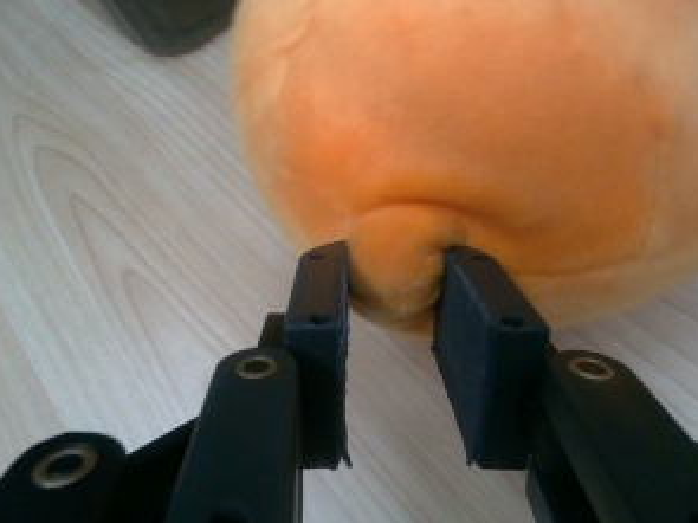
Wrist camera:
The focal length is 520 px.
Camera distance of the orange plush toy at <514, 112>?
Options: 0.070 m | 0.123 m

0.123 m

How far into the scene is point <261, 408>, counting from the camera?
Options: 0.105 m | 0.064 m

0.064 m

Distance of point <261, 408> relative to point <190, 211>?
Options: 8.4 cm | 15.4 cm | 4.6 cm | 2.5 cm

15.4 cm

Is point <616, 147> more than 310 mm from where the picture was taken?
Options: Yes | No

No

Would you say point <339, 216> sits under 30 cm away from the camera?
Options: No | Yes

Yes

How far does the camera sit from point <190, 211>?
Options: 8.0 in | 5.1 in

8.0 in

